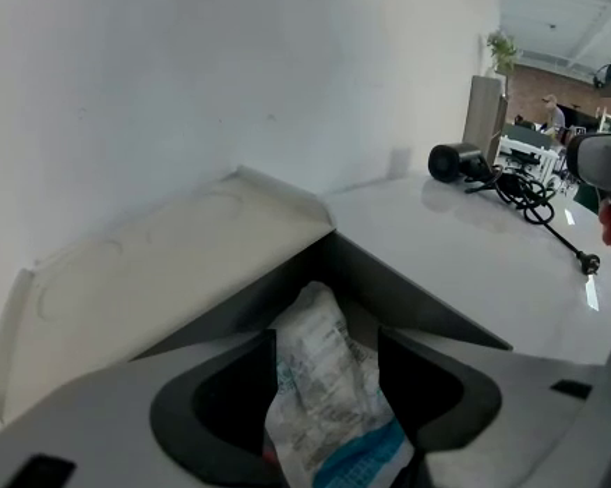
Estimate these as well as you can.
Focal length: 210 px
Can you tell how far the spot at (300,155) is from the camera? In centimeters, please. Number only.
27.1
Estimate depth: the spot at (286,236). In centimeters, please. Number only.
13.2
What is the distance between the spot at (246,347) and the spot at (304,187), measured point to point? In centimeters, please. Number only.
25.6
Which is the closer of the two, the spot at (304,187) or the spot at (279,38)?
spot at (279,38)
